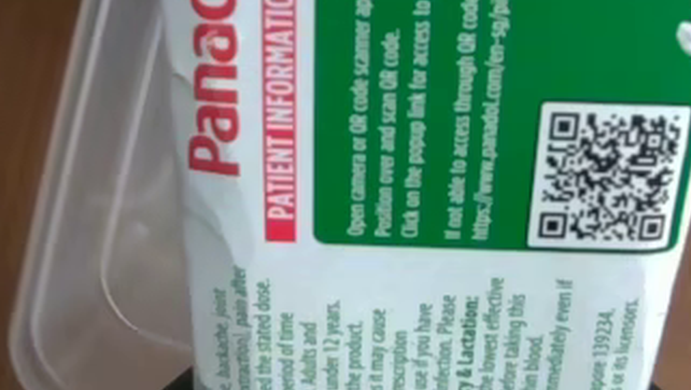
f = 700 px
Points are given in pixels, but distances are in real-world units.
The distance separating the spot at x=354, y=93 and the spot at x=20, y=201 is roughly 9 inches.
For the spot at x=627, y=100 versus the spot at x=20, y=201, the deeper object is the spot at x=20, y=201.
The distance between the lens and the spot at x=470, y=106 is 2 inches.
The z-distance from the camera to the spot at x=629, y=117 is 2 inches.
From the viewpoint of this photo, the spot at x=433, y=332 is 3 inches away.
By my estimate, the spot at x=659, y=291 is 3 inches from the camera.
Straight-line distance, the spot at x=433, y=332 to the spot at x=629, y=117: 1 inch.
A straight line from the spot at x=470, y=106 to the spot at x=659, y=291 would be 1 inch long.
